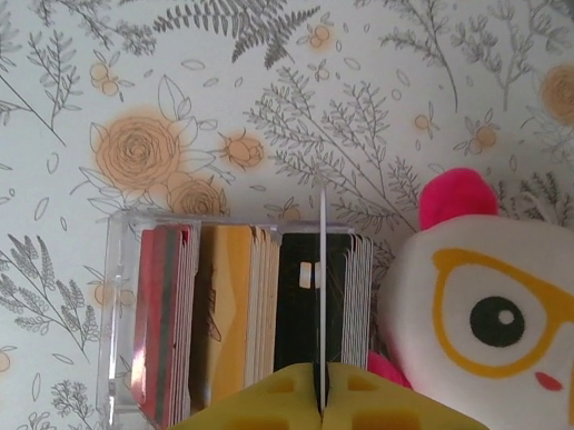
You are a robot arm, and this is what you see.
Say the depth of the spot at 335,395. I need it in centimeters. 7.5
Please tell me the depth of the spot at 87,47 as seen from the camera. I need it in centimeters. 24.1
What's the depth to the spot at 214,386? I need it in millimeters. 190
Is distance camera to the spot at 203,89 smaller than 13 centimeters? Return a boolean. False
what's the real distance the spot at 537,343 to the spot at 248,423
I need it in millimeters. 146
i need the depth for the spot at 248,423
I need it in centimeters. 7.1
